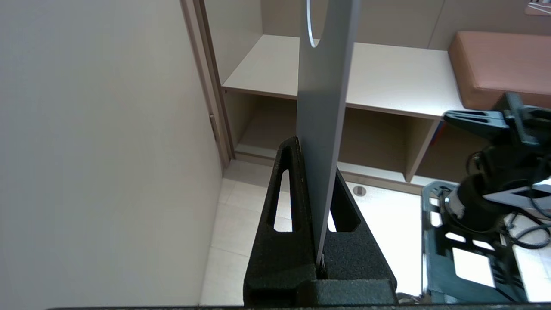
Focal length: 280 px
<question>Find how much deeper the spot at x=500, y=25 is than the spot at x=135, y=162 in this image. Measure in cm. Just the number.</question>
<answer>52</answer>
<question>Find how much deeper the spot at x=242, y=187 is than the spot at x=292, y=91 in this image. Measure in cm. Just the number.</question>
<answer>18</answer>
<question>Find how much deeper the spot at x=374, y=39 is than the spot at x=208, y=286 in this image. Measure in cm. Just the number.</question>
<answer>29</answer>
